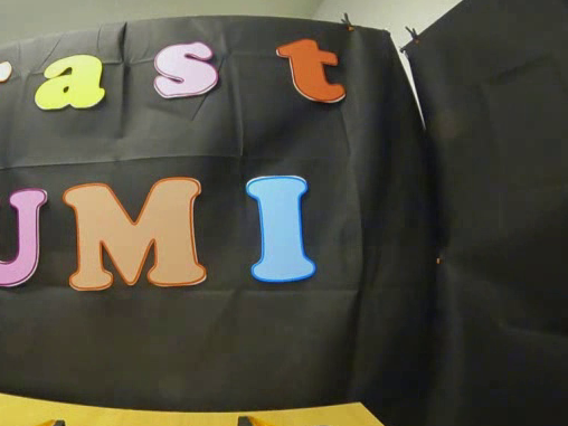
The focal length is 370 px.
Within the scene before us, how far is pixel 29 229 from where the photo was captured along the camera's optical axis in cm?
78.9

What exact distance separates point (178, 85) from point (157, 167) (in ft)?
1.09

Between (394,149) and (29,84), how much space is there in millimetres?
1168

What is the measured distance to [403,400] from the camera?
884 mm

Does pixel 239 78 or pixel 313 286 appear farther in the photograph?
pixel 239 78

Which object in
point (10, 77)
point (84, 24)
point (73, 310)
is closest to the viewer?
point (73, 310)

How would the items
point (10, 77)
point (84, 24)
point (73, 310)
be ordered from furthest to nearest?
point (84, 24) > point (10, 77) > point (73, 310)

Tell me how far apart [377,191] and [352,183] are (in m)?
0.08

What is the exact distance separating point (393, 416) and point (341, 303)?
1.345 ft

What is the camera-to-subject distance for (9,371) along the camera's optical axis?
0.66 metres

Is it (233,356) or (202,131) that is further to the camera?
(202,131)

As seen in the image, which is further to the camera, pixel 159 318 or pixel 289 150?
pixel 289 150

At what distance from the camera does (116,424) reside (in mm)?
592

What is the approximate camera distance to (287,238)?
923 millimetres

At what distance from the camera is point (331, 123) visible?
42.66 inches

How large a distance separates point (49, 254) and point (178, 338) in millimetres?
411

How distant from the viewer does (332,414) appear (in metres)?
0.75

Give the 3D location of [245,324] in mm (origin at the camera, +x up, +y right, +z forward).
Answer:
(-296, -84, 833)

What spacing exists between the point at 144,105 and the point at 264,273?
0.63 metres

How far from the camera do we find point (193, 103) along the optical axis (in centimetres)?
100.9

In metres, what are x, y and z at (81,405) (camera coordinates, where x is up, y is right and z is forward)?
(-0.535, -0.473, 0.683)

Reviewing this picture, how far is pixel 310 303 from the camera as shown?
2.899 feet

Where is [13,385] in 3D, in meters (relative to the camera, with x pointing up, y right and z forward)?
(-0.491, -0.668, 0.649)
